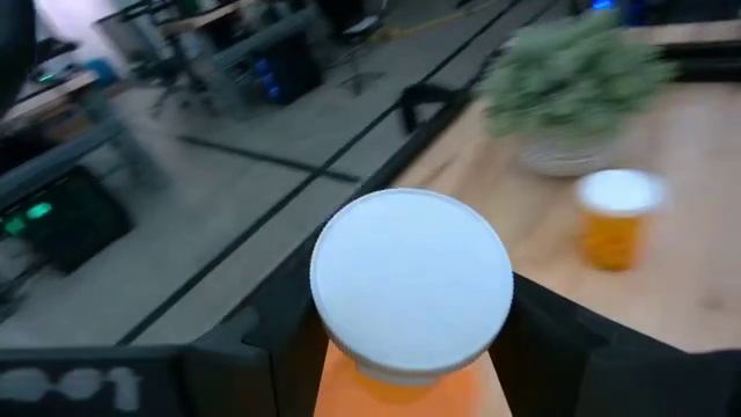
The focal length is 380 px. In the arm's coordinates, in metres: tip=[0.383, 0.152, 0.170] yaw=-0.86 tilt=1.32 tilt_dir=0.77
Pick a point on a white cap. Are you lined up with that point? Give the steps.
White cap: pixel (400, 377)
Where the gripper would land if it went straight down: (408, 277)
Offset right in the image ~ -0.002 m
Offset up in the image ~ -0.035 m
Image right, in the arm's axes = (cos(yaw), sin(yaw)) = (cos(-0.86), sin(-0.86)) = (0.652, -0.758)
Image up, in the arm's axes = (-sin(yaw), cos(yaw)) = (0.758, 0.652)
Move = offset right * image right + offset up * image up = -0.002 * (0.652, -0.758) + (-0.035) * (0.758, 0.652) = (-0.028, -0.021) m
Target = tip + move = (0.383, 0.152) + (-0.028, -0.021) = (0.355, 0.131) m
Distance to move = sqrt((-0.028)**2 + (-0.021)**2) = 0.035 m
Lined up (within 0.02 m)? 0.035 >= 0.02, so no
